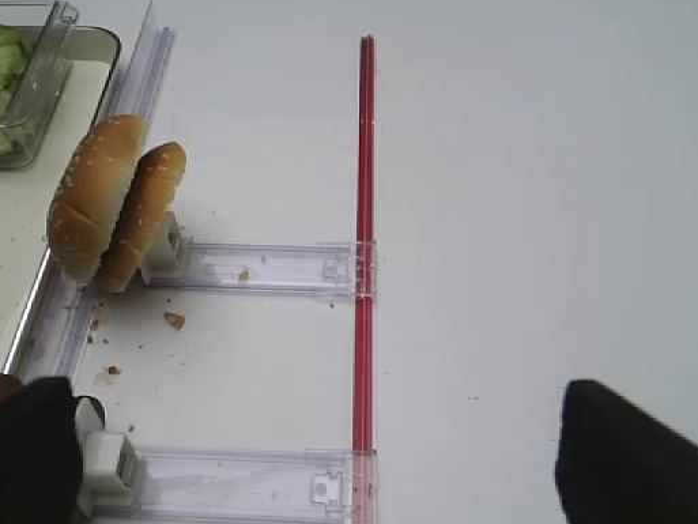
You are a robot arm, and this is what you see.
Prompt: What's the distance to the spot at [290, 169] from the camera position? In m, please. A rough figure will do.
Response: Estimated at 0.45 m.

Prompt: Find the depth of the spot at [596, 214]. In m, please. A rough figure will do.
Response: The spot at [596, 214] sits about 0.43 m away.

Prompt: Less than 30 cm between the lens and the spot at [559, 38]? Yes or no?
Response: No.

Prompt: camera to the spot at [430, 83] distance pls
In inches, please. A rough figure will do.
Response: 20 in or so.

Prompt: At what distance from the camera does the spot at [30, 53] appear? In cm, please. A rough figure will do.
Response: Roughly 46 cm.

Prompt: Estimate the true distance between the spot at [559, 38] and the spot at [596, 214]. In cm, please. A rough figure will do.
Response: Straight line: 18 cm.

